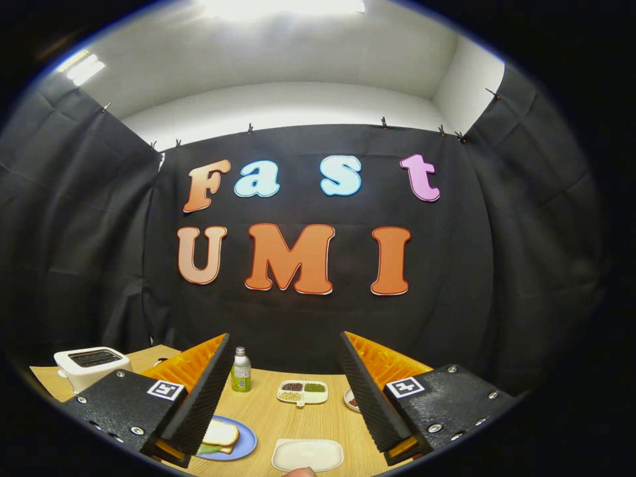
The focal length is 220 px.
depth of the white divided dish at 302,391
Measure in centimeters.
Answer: Approximately 51.9 cm.
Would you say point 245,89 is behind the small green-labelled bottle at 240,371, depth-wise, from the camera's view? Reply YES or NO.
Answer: YES.
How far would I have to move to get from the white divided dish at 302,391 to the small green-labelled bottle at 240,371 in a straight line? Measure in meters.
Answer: Approximately 0.212 m.
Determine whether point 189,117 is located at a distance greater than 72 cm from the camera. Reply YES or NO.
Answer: YES.
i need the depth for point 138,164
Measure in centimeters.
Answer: Approximately 101.9 cm.
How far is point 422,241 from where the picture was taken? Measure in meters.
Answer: Approximately 0.869 m.
